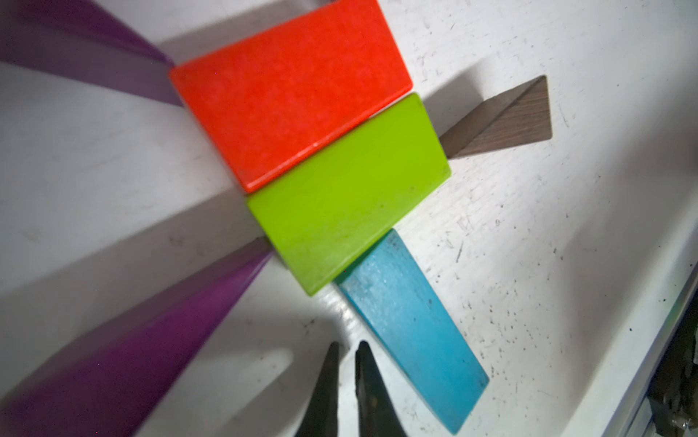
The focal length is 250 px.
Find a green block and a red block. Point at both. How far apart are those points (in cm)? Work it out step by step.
Green block: at (333, 205), depth: about 6.7 cm
Red block: at (284, 90), depth: about 6.1 cm
Gap in the image plane: about 2.9 cm
Depth gap = 6.7 - 6.1 = 0.6 cm
Straight-line distance = sqrt(gap in the image plane^2 + depth gap^2) = sqrt(2.9^2 + 0.6^2) = 3.0 cm
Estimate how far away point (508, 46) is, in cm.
13.8
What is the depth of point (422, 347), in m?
0.102
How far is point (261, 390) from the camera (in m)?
0.089
